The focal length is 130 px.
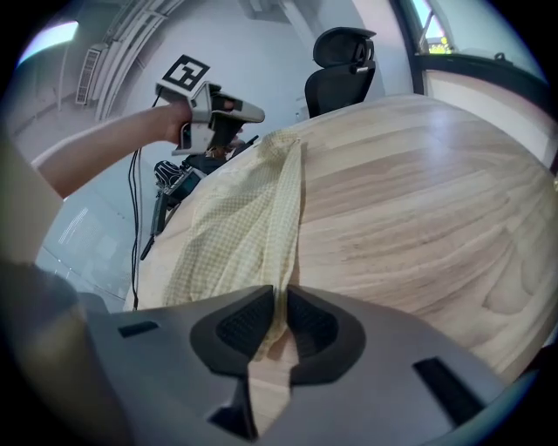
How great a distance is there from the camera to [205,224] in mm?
202

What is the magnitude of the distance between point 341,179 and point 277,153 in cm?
15.5

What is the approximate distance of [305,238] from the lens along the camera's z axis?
137 millimetres

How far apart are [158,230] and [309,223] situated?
64.5cm

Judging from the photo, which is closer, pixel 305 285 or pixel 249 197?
pixel 305 285

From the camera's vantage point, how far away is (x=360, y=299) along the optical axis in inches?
3.18

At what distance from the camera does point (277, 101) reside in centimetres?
129.3

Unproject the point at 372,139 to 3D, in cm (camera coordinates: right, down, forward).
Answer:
(16.7, -14.4, 18.3)

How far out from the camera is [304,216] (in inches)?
6.09

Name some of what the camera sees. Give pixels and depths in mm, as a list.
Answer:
- pants (252, 227): 159 mm

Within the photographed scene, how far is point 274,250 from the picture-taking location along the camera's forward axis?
13.3 cm

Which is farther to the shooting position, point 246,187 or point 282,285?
point 246,187

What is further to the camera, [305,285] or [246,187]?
[246,187]

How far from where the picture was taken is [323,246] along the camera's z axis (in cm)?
12.1

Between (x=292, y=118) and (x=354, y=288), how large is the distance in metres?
1.93

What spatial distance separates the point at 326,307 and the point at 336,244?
0.06 metres

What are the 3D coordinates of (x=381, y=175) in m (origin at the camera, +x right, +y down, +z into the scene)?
(0.128, -0.056, 0.135)

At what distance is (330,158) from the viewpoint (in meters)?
0.20
